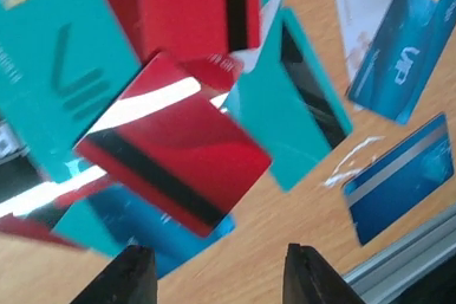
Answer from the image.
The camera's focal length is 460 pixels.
If the aim is to nudge the blue card at <429, 2> so it ends up nearer the teal card at <285, 101>, should the gripper contact the blue card at <429, 2> on its left or right side from the camera's perspective?

right

If the blue card at <429, 2> were exchanged with the teal card at <285, 101>, would the blue card at <429, 2> have to travel rightward in the camera's view?

no

